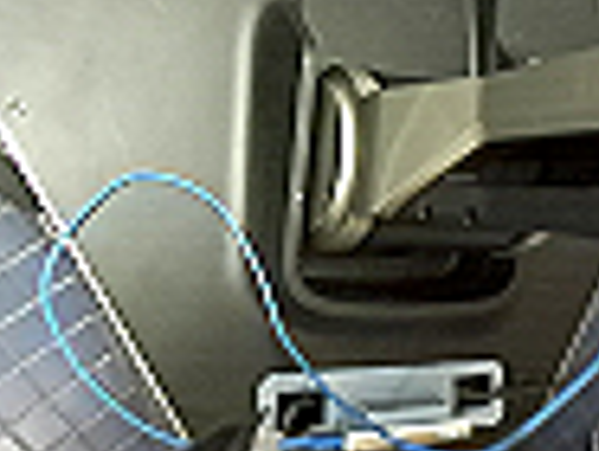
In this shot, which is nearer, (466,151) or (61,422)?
(466,151)

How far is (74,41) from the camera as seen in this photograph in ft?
1.24

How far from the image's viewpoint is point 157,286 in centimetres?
39.2

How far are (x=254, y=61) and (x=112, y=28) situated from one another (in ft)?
0.32

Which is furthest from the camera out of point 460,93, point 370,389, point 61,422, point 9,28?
point 61,422

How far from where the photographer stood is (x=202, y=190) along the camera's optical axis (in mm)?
404

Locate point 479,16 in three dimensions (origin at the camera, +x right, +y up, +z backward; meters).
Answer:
(0.166, 0.193, -0.520)

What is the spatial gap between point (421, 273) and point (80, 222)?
27.7cm

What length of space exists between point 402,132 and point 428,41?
0.23 m

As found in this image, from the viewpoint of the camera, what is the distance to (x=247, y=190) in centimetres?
41.1

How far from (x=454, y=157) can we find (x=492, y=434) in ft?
1.00

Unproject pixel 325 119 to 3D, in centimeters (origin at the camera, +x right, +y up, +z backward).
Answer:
(1.8, 7.1, -38.4)

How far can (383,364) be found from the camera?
0.46 m

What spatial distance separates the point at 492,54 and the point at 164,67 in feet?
0.96

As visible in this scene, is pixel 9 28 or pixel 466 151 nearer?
pixel 466 151

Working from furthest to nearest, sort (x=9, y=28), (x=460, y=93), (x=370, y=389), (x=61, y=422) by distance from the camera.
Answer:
(x=61, y=422), (x=370, y=389), (x=9, y=28), (x=460, y=93)

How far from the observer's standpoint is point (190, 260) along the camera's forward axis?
401 mm

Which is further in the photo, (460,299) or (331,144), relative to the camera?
(460,299)

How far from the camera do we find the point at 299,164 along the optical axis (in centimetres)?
39.1

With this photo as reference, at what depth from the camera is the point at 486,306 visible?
18.20 inches

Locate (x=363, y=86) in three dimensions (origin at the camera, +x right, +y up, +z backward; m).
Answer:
(0.041, 0.089, -0.366)

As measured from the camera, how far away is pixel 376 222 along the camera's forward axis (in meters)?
0.38

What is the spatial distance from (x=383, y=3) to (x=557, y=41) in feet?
0.56
